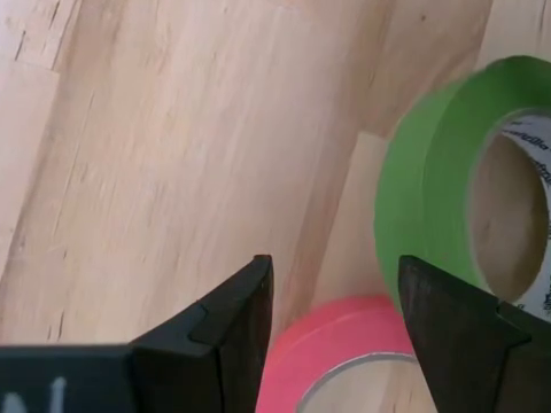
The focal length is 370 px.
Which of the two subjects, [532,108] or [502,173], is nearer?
[532,108]

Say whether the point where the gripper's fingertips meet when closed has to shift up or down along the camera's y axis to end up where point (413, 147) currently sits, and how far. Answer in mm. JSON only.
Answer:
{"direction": "up", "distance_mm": 41}

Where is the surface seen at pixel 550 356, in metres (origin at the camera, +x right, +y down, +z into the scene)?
(0.038, 0.021, 0.048)

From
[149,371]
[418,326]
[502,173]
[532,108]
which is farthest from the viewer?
[502,173]

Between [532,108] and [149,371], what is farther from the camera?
[532,108]

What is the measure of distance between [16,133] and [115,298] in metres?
0.087

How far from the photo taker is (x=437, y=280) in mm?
83

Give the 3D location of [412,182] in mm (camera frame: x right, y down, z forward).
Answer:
(46, -8, 121)

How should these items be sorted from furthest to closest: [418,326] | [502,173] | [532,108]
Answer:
[502,173] > [532,108] > [418,326]

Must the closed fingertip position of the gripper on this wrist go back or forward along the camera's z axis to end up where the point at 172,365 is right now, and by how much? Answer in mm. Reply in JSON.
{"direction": "back", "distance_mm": 65}

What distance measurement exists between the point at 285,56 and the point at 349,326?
4.90 inches

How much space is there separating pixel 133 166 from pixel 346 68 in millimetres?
109

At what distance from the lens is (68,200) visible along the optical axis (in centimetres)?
17.7

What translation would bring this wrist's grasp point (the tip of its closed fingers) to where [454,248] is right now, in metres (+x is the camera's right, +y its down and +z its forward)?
(0.040, -0.006, 0.010)

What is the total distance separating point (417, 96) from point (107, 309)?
0.577 ft

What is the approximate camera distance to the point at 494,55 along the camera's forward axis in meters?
0.172

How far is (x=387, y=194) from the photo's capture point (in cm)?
13.0

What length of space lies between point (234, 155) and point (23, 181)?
9.6cm

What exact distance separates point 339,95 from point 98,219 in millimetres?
125

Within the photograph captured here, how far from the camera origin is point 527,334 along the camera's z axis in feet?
0.190

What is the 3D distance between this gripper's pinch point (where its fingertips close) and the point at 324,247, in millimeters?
66

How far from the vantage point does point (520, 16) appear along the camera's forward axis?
0.172m

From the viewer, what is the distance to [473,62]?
0.173 metres

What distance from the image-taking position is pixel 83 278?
0.176 meters

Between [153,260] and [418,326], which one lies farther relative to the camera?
[153,260]

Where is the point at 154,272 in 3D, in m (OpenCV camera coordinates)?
(-0.055, 0.030, 0.176)

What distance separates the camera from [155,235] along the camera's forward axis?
17.6cm
